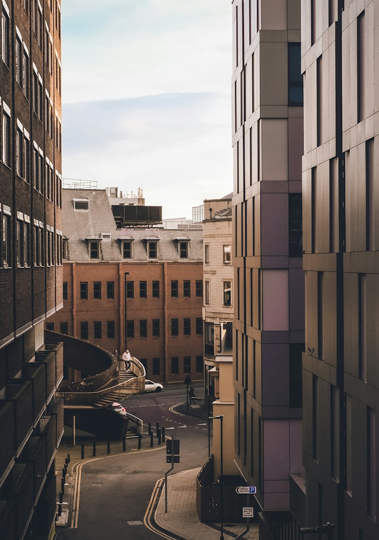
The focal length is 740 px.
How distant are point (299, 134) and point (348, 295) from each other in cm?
1228

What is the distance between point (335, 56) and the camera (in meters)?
19.4

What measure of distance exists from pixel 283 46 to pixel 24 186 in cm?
1140

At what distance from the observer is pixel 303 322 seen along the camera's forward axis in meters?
28.2

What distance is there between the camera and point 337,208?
63.5 ft

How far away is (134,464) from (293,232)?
24.7 metres

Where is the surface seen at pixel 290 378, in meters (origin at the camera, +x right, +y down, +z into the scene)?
(3.83, 4.11, 28.04)

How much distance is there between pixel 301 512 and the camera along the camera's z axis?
2419 cm

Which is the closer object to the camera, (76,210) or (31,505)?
(31,505)

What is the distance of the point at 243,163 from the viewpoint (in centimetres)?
3269

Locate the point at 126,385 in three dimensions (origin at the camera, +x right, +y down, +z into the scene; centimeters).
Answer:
(-502, 926, 5867)

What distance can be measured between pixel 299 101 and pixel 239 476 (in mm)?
19547

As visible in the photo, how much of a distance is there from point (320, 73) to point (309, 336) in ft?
24.8

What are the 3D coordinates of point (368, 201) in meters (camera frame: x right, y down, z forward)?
(3.97, -1.52, 16.60)

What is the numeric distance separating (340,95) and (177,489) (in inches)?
1130

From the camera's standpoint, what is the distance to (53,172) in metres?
36.5

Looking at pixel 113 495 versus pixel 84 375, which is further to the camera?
pixel 84 375

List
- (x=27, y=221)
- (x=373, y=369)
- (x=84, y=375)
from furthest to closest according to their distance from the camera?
(x=84, y=375) > (x=27, y=221) > (x=373, y=369)

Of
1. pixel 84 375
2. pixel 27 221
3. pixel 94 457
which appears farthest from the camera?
pixel 84 375

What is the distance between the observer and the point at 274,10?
93.8 ft

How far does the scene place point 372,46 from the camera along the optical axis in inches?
637

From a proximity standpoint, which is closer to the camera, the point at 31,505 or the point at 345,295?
the point at 345,295

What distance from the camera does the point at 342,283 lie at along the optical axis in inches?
740
